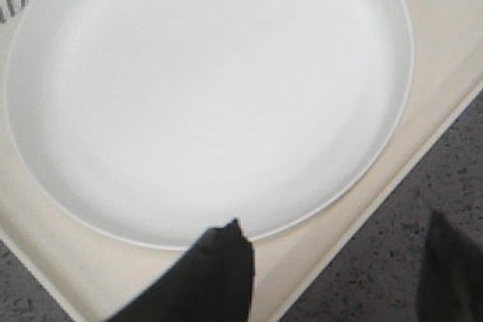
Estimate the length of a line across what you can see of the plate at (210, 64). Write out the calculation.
Real span ≈ 18.4 cm
Edge pixels: (6, 96), (412, 45)
Span in pixels = sqrt((412 - 6)^2 + (96 - 45)^2) = 409 px
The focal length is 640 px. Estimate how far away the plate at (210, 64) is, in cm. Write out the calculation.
Depth = focal length * real span / span in pixels = 640 * 18.4 / 409 = 28.8 cm
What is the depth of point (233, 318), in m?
0.11
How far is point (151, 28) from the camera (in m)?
0.32
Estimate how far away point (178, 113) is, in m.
0.30
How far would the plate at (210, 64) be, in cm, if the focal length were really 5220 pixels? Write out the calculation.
Depth = focal length * real span / span in pixels = 5220 * 18.4 / 409 = 234.8 cm
